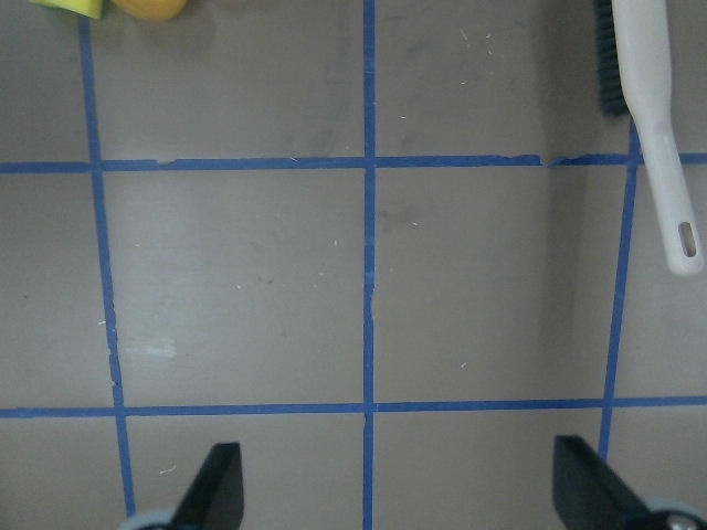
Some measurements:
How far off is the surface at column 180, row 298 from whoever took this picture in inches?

18.9

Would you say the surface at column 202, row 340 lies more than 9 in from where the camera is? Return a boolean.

True

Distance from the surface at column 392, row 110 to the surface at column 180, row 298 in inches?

10.2

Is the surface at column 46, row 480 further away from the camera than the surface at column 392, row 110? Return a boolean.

True

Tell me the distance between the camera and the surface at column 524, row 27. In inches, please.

16.8

